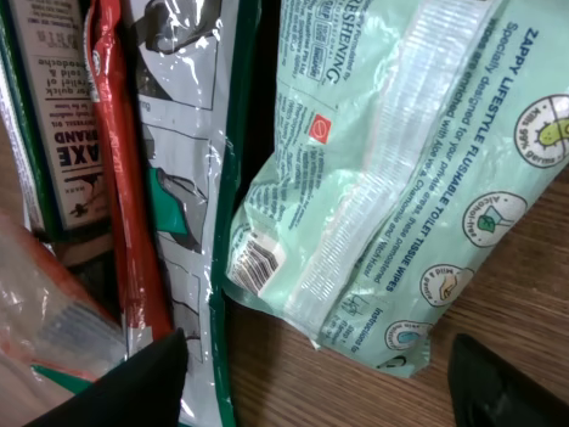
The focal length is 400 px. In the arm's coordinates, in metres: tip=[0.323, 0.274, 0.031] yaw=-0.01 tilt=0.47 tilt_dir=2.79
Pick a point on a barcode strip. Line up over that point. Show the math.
Barcode strip: at (257, 264)
Spot straight below the gripper: (334, 328)
Error right in the image ≈ -0.027 m
Error up in the image ≈ 0.011 m
Image right, in the arm's axes = (cos(yaw), sin(yaw)) = (cos(-0.01), sin(-0.01)) = (1.000, -0.010)
Image up, in the arm's axes = (-sin(yaw), cos(yaw)) = (0.010, 1.000)
Move = error right × image right + error up × image up = -0.027 × (1.000, -0.010) + 0.011 × (0.010, 1.000) = (-0.027, 0.011) m
Goal = tip + move = (0.323, 0.274) + (-0.027, 0.011) = (0.296, 0.285) m
Length of the move = √((-0.027)² + 0.011²) = 0.029 m
Already lined up (within 0.02 m)? 0.029 ≥ 0.02, so no
